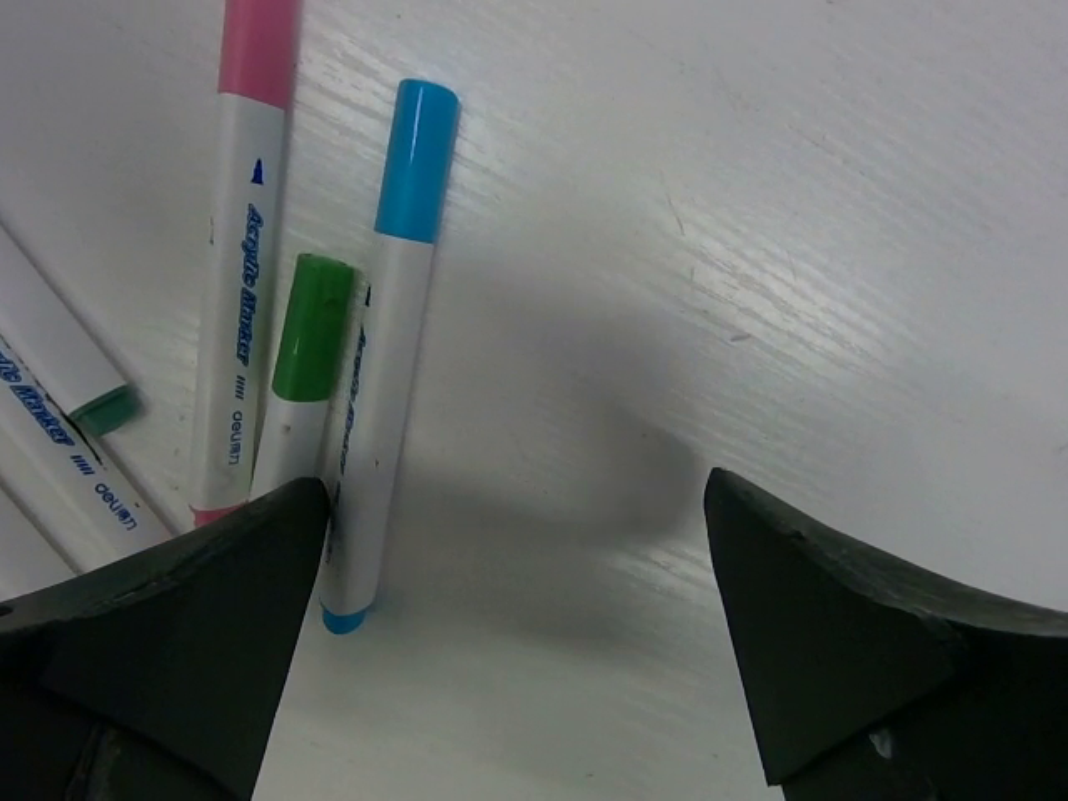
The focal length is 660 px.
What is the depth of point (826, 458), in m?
0.159
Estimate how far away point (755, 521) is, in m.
0.116
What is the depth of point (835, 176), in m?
0.143
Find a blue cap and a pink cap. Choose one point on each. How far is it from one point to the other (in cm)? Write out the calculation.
Blue cap: pixel (428, 109), depth ~ 12.9 cm
Pink cap: pixel (257, 65), depth ~ 12.9 cm
Gap in the image plane ~ 3.5 cm
Depth gap = 12.9 - 12.9 = 0.0 cm
Total distance = sqrt(gap in the image plane**2 + depth gap**2) = sqrt(3.5**2 + 0.0**2) = 3.5 cm
